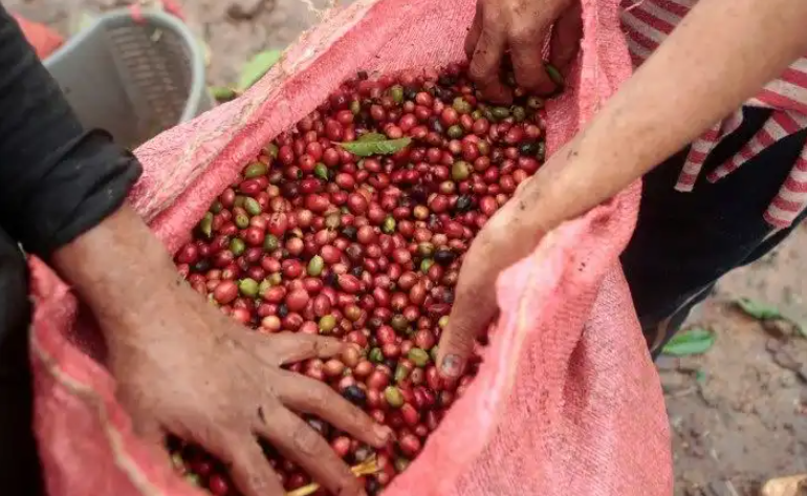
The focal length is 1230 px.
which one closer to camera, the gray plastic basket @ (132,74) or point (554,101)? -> point (554,101)
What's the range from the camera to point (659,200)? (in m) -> 1.481 m
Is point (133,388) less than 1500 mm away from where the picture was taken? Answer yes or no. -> yes
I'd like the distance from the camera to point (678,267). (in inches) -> 60.6 in
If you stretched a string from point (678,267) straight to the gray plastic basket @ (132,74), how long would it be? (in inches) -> 37.3 in
